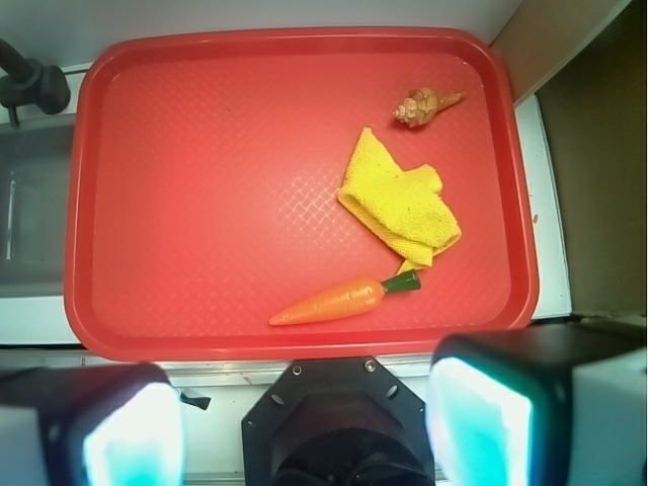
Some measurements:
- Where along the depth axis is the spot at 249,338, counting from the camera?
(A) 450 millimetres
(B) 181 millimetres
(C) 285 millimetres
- (C)
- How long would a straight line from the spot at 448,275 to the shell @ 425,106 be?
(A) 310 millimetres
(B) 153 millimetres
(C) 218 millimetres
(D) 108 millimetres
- (B)
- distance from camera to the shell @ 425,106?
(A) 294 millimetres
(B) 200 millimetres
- (A)
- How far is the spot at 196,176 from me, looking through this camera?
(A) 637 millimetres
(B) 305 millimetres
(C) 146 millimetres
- (B)
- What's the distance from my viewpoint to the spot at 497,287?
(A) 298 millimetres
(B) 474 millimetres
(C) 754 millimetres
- (A)
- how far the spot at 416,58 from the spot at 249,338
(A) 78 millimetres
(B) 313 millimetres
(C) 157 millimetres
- (B)
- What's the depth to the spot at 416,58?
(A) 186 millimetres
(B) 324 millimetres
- (B)
